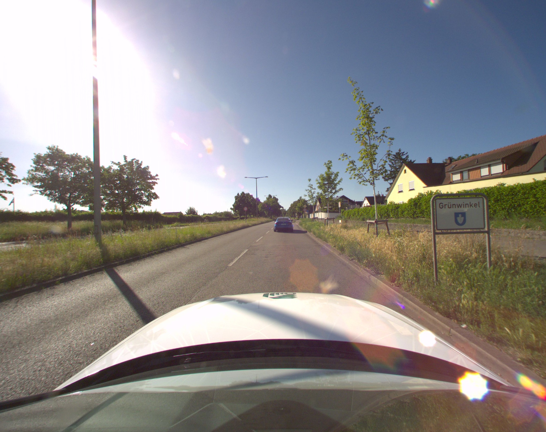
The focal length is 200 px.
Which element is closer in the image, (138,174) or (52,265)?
(52,265)

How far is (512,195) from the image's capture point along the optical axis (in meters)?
10.2

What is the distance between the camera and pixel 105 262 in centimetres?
651

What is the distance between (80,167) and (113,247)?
2887 centimetres

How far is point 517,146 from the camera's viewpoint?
20.5 m

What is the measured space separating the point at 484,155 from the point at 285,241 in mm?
26989

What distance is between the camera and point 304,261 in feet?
22.5

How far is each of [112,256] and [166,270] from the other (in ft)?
8.37

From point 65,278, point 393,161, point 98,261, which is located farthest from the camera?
point 393,161

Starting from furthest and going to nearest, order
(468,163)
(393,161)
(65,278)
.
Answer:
(468,163), (393,161), (65,278)

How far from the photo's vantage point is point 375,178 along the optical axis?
832 cm

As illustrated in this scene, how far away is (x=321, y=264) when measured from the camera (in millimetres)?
6439

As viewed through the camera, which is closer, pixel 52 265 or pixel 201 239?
pixel 52 265

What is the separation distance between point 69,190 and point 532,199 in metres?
39.8

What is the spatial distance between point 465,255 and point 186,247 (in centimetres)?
1061

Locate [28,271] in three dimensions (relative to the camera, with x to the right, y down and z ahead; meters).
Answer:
(-5.91, 1.33, 4.87)

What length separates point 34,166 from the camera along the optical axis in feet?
81.1

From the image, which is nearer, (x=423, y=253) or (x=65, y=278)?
(x=423, y=253)

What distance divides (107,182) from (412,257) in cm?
4039

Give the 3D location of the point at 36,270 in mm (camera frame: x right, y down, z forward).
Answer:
(-5869, 1345, 4991)

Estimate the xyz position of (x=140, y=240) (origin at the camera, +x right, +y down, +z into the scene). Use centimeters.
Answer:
(-600, 111, 899)

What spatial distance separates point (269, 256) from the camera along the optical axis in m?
7.85

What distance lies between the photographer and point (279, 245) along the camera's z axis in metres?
10.6
